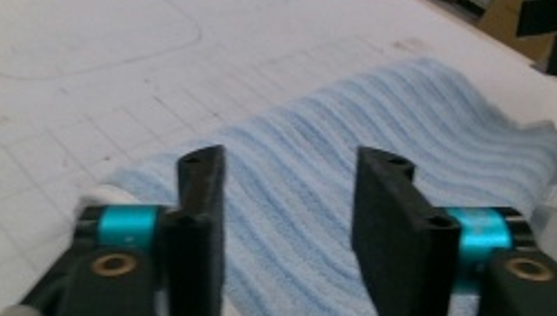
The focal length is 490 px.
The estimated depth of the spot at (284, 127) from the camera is 22.9 centimetres.
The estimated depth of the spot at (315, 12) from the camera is 41.1 centimetres.
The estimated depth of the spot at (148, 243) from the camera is 7.6 centimetres.
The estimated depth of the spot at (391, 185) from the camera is 9.0 centimetres.
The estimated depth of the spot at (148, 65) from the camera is 25.7 centimetres.
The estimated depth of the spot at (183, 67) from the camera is 26.9 centimetres.
